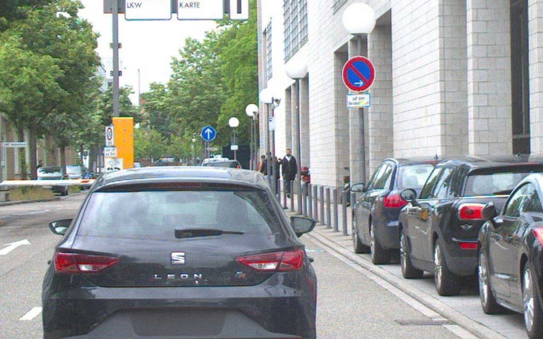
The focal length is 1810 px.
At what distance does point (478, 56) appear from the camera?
3367cm

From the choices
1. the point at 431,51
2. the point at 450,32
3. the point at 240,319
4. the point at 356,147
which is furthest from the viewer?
the point at 356,147

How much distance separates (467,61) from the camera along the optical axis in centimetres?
3368

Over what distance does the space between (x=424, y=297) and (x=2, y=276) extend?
6.24 meters

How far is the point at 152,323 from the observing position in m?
10.5

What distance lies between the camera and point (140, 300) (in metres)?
10.5

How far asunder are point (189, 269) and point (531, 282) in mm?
5187

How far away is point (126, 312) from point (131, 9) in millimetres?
29210

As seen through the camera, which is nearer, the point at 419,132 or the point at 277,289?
the point at 277,289

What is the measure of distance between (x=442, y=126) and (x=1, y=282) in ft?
49.9

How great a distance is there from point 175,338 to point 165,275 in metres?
0.37

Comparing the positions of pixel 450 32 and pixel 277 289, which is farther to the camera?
pixel 450 32

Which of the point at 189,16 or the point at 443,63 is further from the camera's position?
the point at 189,16

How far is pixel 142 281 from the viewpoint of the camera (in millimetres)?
10581

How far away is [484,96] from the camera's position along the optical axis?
33703 mm

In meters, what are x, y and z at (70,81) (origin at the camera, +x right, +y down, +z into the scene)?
(-8.58, -3.75, 77.24)

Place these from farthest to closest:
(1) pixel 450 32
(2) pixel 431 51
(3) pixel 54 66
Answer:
(3) pixel 54 66, (2) pixel 431 51, (1) pixel 450 32

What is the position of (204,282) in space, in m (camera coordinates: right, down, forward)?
(-0.39, 0.66, 10.57)

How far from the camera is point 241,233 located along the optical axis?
10583mm

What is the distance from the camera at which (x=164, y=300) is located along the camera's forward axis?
34.5ft

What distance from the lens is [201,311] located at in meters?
10.4

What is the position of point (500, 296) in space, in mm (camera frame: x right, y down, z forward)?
(2151, 1185, 16992)

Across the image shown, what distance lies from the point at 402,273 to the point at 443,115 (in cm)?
1289
